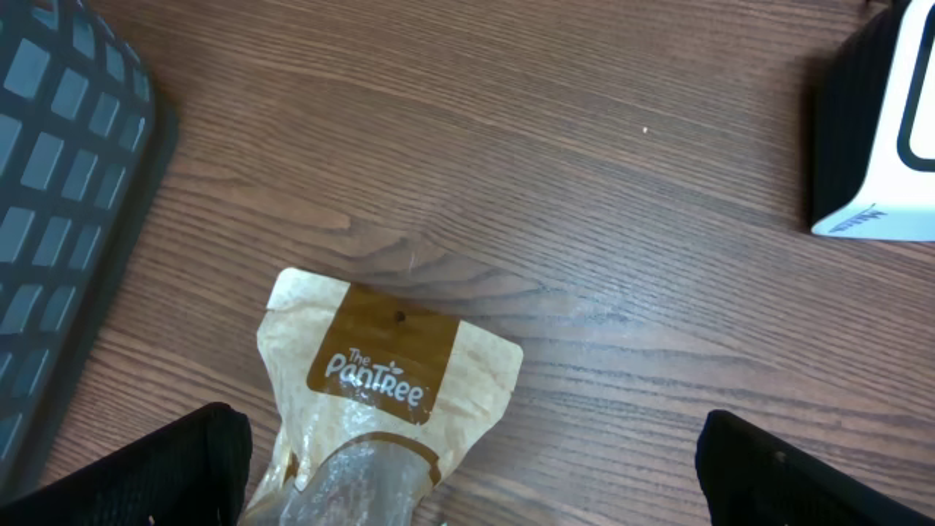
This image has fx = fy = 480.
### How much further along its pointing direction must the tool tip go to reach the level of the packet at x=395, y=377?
5 inches.

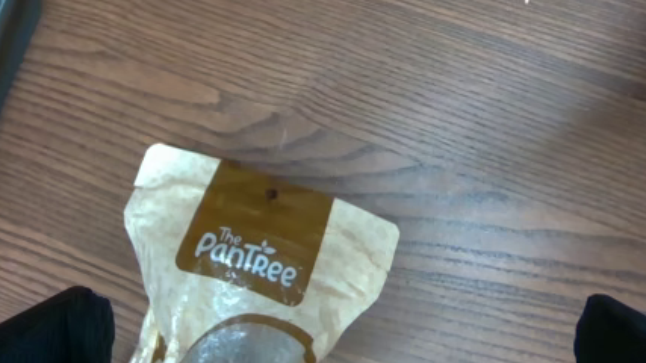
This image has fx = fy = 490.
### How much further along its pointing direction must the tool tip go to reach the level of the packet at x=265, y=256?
5 inches.

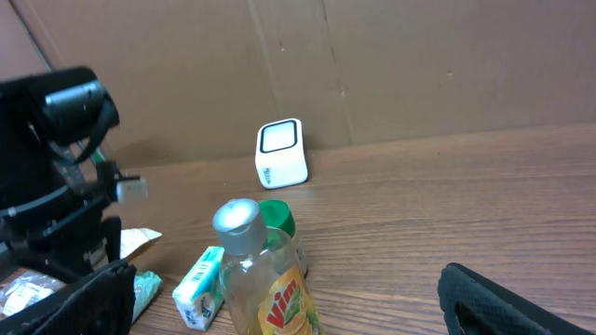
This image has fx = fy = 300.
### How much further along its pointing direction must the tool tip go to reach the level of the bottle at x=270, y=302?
3 inches.

